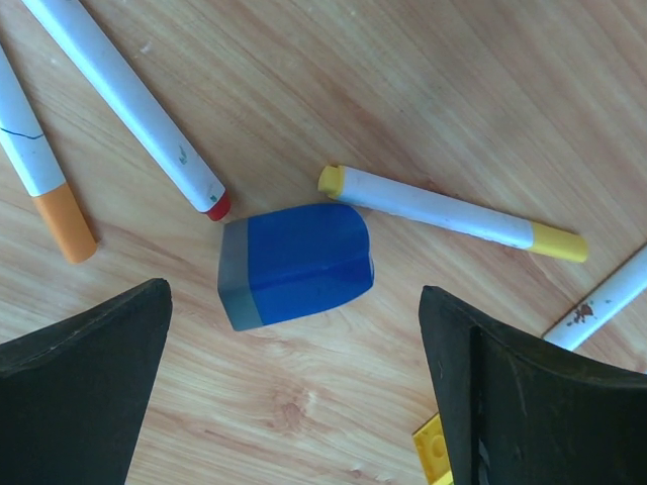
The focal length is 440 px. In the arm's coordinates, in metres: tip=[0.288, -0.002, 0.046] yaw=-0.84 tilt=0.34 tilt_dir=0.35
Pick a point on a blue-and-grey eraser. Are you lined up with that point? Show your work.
Blue-and-grey eraser: pixel (295, 265)
Where the gripper would land: (292, 292)
Offset right in the image ≈ 0.001 m
Offset up in the image ≈ 0.014 m
Image right, in the arm's axes = (cos(yaw), sin(yaw)) = (cos(-0.84), sin(-0.84)) = (0.667, -0.745)
Image up, in the arm's axes = (-sin(yaw), cos(yaw)) = (0.745, 0.667)
Move = offset right × image right + offset up × image up = 0.001 × (0.667, -0.745) + 0.014 × (0.745, 0.667) = (0.011, 0.009) m
Target = tip + move = (0.288, -0.002) + (0.011, 0.009) = (0.299, 0.007) m
Distance to move = √(0.011² + 0.009²) = 0.014 m
Lined up (within 0.02 m)? 0.014 < 0.02, so yes
